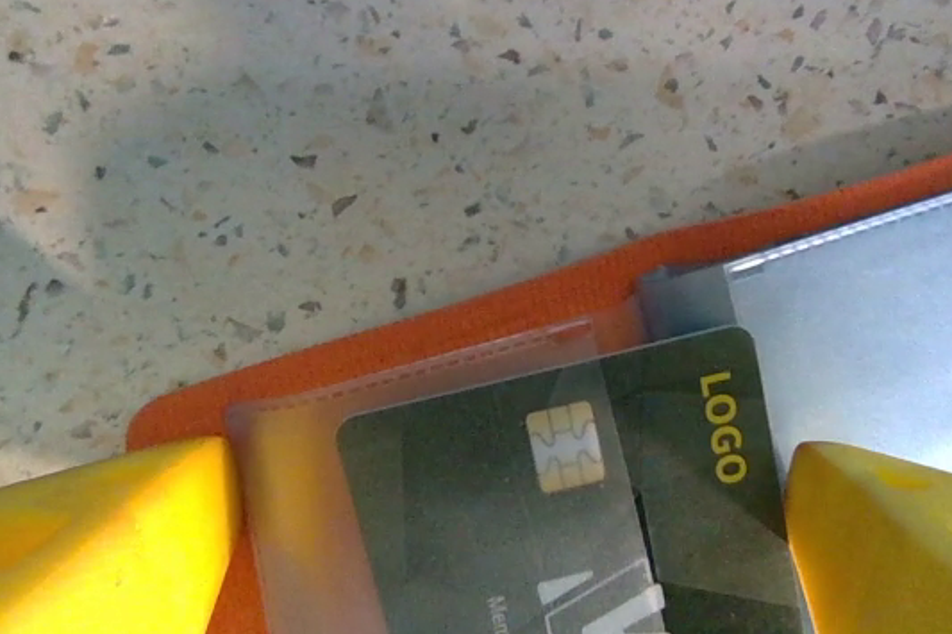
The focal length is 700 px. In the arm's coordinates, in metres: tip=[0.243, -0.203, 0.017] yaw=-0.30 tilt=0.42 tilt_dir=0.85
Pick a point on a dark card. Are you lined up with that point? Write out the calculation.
Dark card: pixel (554, 508)
Going straight down, the gripper lands at: (509, 477)
Gap right in the image ≈ 0.004 m
Gap up in the image ≈ -0.001 m
Image right, in the arm's axes = (cos(yaw), sin(yaw)) = (cos(-0.30), sin(-0.30)) = (0.955, -0.296)
Image up, in the arm's axes = (-sin(yaw), cos(yaw)) = (0.296, 0.955)
Move = gap right · image right + gap up · image up = 0.004 · (0.955, -0.296) + (-0.001) · (0.296, 0.955) = (0.004, -0.002) m
Goal = tip + move = (0.243, -0.203) + (0.004, -0.002) = (0.247, -0.205) m
Length of the move = √(0.004² + (-0.002)²) = 0.004 m
Lined up (within 0.02 m)? 0.004 < 0.02, so yes
